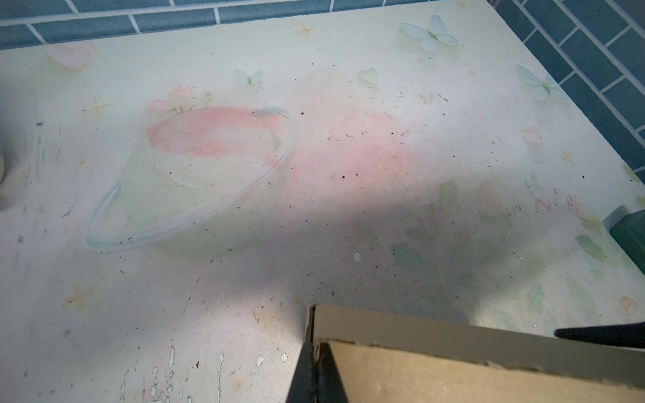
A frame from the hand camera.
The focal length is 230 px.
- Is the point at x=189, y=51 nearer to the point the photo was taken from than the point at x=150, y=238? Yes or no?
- no
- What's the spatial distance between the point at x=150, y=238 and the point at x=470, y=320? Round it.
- about 38 cm
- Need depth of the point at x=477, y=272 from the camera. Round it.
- about 29 cm
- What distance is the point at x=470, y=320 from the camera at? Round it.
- about 27 cm
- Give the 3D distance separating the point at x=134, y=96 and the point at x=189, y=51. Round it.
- about 11 cm
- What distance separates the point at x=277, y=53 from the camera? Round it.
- about 37 cm
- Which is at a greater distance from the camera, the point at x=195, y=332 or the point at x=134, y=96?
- the point at x=134, y=96
